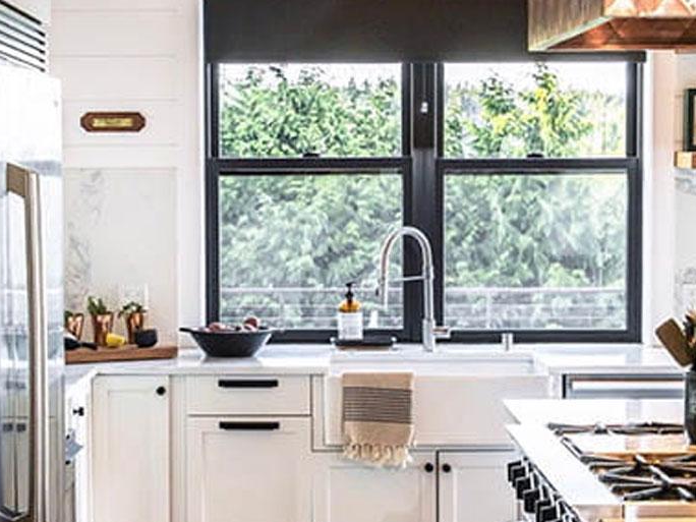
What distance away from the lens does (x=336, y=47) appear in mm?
5137

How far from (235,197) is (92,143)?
2.08 feet

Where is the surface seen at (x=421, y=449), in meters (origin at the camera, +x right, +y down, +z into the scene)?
(0.27, 0.69, 4.60)

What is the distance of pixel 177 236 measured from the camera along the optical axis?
514cm

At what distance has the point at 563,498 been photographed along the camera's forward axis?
2.36 meters

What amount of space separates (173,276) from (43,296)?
286 centimetres

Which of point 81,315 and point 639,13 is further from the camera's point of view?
point 81,315

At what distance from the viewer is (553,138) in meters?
5.30

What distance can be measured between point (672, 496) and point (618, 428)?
726mm

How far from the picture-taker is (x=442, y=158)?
5279 mm

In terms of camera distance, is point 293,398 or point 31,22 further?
point 293,398

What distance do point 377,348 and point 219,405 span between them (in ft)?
2.44

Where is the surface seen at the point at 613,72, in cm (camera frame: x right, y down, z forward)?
(112, -80, 526)

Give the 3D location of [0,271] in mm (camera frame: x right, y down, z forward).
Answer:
(-600, 18, 2179)

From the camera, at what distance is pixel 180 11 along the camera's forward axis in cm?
513

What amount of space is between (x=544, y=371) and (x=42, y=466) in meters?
2.64

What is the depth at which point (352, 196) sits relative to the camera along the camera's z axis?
17.4ft

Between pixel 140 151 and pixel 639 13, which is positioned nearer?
pixel 639 13

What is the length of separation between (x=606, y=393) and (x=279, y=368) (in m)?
1.20

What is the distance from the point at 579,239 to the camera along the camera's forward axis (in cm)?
531

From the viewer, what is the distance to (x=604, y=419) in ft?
10.7
